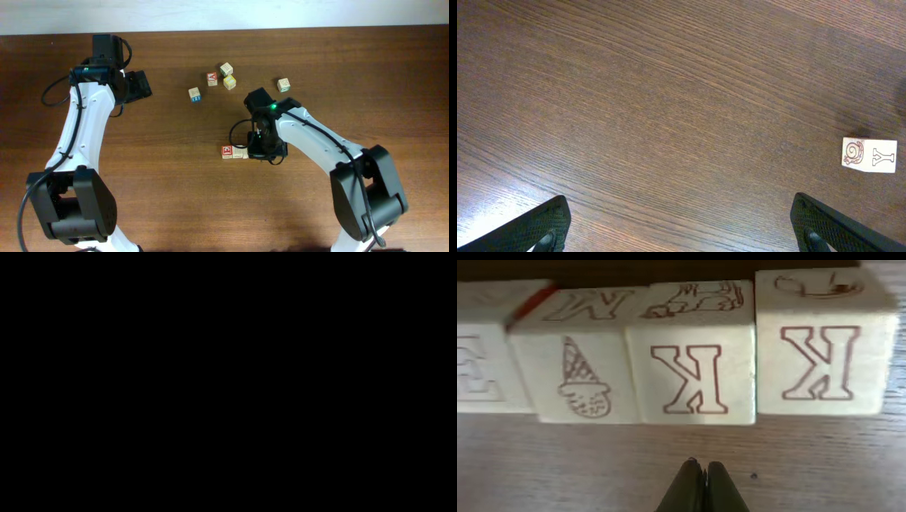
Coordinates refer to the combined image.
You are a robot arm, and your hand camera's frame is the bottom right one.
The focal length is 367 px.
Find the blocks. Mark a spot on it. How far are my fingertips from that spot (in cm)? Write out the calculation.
Where the fingertips would meet: pixel (700, 480), depth ~ 9.5 cm
Blocks: pixel (649, 359), depth ~ 8.7 cm
Ahead = object depth - fingertip depth = 8.7 - 9.5 = -0.8 cm
Right of the fingertips ~ -1.2 cm
Down from the fingertips ~ -3.2 cm
Straight-line distance = sqrt(ahead**2 + right**2 + down**2) = sqrt((-0.8)**2 + (-1.2)**2 + (-3.2)**2) = 3.5 cm
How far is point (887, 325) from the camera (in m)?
0.077
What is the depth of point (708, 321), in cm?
8.4
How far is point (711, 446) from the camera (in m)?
0.141
